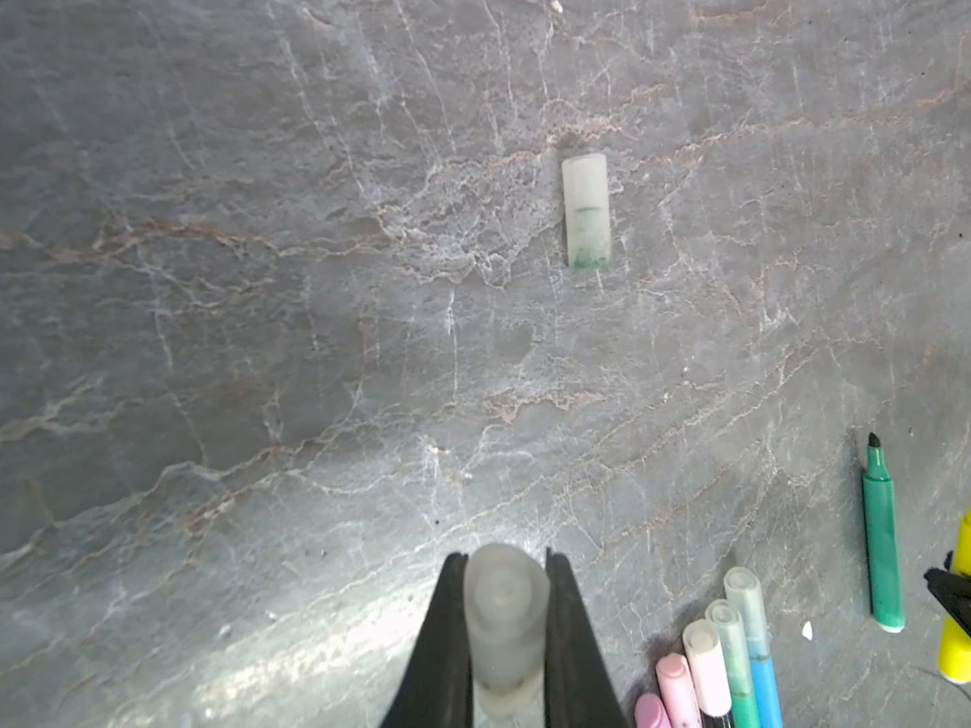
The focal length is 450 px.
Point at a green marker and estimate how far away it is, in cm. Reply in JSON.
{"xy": [880, 492], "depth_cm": 27.7}
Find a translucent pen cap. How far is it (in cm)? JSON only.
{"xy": [745, 594], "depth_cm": 20.8}
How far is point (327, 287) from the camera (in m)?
0.123
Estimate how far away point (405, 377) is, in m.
0.135
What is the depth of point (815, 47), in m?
0.249
